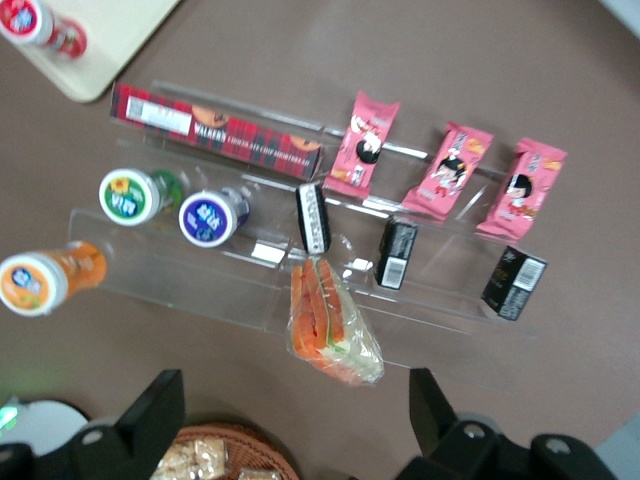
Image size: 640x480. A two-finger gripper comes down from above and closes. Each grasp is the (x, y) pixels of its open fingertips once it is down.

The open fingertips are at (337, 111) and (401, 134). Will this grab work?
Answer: Yes

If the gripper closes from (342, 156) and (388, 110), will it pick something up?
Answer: No

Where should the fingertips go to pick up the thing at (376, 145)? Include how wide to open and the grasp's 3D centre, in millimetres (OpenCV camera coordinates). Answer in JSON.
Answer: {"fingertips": [[345, 105], [383, 161]], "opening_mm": 84, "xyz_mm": [51, -134, 484]}

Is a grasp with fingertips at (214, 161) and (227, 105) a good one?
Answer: Yes

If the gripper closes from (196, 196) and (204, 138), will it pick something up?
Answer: No

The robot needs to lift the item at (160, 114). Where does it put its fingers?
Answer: [[216, 160], [229, 107]]

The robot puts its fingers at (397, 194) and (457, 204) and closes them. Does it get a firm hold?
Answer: No

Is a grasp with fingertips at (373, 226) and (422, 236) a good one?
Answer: Yes

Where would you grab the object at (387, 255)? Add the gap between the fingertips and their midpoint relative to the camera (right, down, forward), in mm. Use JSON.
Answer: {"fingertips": [[375, 235], [415, 249]], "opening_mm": 47, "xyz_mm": [79, 2, 432]}

